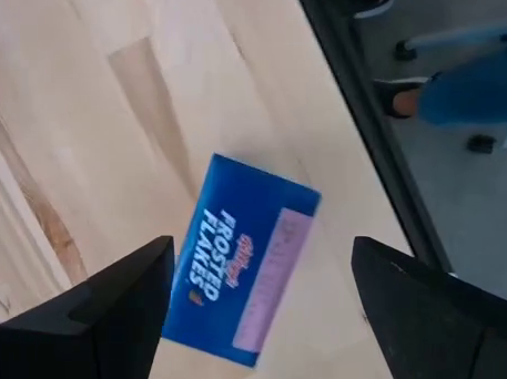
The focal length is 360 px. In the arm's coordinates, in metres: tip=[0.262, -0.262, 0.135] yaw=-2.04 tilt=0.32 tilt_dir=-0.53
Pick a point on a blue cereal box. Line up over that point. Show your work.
Blue cereal box: at (251, 222)
Where the gripper would land: (262, 242)
Offset right in the picture: about -0.004 m
Offset up in the picture: about 0.007 m
Picture right, in the arm's axes = (cos(yaw), sin(yaw)) = (cos(-2.04), sin(-2.04)) = (-0.452, -0.892)
Picture up, in the arm's axes = (-sin(yaw), cos(yaw)) = (0.892, -0.452)
Move = offset right * picture right + offset up * picture up = -0.004 * (-0.452, -0.892) + 0.007 * (0.892, -0.452) = (0.008, 0.000) m
Target = tip + move = (0.262, -0.262) + (0.008, 0.000) = (0.270, -0.262) m
Distance to move = sqrt(0.008^2 + 0.000^2) = 0.008 m
Already lined up (within 0.02 m)? 0.008 < 0.02, so yes
